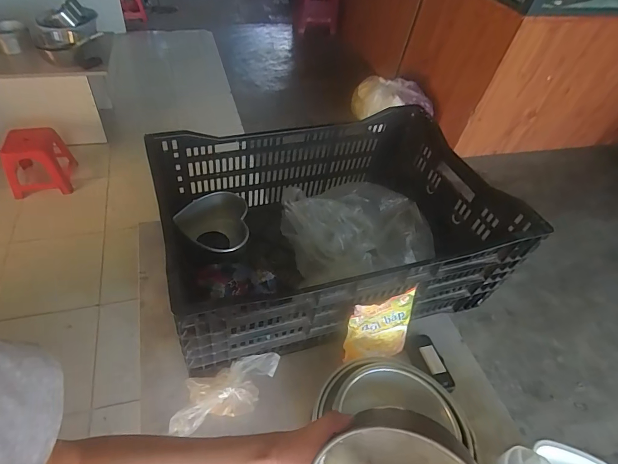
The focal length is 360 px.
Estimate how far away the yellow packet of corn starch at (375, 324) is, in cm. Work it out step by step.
Edges: (415, 287), (344, 362)
Real size ≈ 17.2 cm
Size in the image = sqrt((415 - 344)^2 + (362 - 287)^2) = 103 px
Depth = focal length * real size / size in the image = 360 * 17.2 / 103 = 60.1 cm
